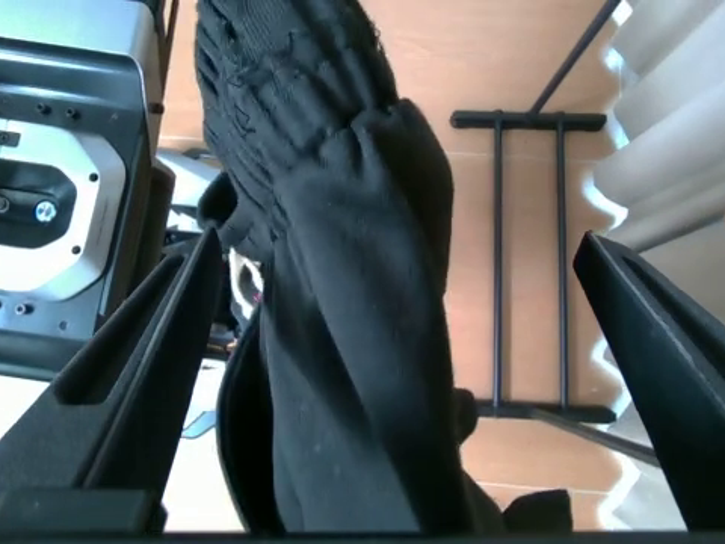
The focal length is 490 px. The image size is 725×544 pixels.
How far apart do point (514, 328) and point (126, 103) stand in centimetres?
105.5

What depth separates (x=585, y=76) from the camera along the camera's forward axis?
53.14 inches

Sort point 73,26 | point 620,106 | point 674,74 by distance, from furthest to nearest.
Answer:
1. point 620,106
2. point 674,74
3. point 73,26

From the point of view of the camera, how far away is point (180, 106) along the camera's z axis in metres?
1.334

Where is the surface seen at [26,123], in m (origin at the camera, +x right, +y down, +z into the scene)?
(-0.288, -0.127, 0.409)

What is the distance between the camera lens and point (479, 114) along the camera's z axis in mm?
1309

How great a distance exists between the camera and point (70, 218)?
16.28 inches

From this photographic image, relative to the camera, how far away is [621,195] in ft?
3.995

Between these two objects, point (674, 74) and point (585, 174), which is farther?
point (585, 174)

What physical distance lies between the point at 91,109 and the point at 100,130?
21mm

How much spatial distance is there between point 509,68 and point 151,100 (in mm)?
1177

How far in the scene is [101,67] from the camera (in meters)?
0.412

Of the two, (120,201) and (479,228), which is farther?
(479,228)

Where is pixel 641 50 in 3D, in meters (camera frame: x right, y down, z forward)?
(0.706, -0.561, 1.213)

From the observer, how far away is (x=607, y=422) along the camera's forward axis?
1177 mm

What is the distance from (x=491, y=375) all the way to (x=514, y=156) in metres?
0.589

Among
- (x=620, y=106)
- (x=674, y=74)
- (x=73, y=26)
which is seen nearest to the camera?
(x=73, y=26)

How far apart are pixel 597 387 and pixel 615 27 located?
1004 millimetres

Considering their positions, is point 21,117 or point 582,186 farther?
point 582,186

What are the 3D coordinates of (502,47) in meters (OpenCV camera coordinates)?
(0.395, -0.635, 1.366)

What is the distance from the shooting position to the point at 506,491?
45.97 inches

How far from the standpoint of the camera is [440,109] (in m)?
1.336

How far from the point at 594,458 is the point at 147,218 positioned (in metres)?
1.170
